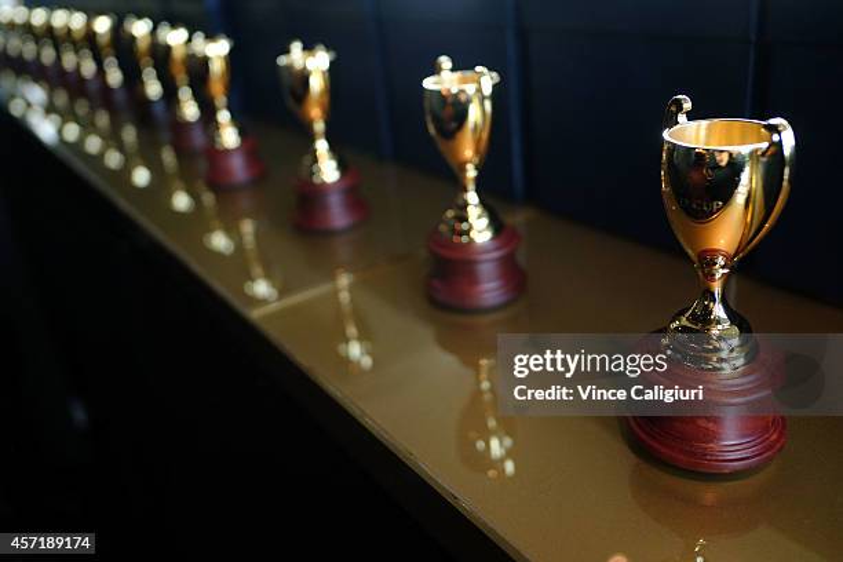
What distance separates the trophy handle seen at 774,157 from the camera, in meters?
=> Approx. 0.478 meters.
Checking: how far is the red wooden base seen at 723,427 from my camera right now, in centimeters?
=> Approx. 50.2 centimeters.
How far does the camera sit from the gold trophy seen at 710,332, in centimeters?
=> Approx. 51.4 centimeters.
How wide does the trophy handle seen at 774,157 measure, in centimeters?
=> Approx. 1.2 centimeters.
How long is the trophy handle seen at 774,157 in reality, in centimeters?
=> Approx. 5.4 centimeters.
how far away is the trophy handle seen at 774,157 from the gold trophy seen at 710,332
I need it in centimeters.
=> Approx. 8.0 centimeters.
